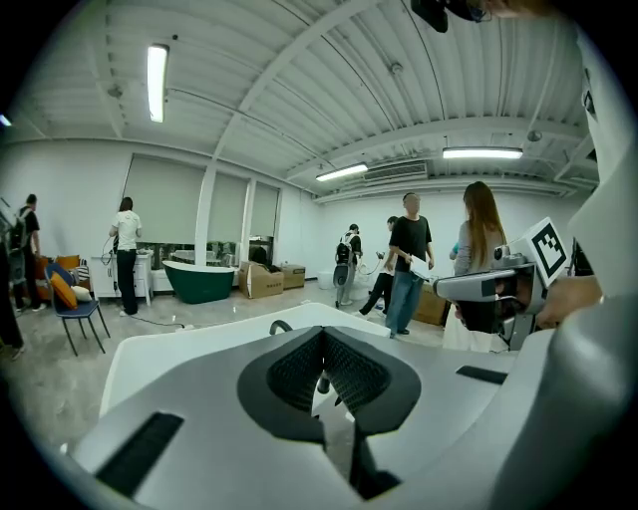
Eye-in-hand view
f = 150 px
pixel (433, 157) vs pixel (236, 275), which is further away
Return JSON. Answer: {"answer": "pixel (236, 275)"}
pixel (240, 193) vs pixel (459, 211), which is further away
Return JSON. Answer: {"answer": "pixel (240, 193)"}
How far is pixel (346, 255) from me, looking through this camera, in feet? No need to be exact. Return JSON. Answer: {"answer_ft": 8}
What depth does the camera see pixel (221, 252) at, in feet? No need to be exact. Return JSON. Answer: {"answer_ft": 9}
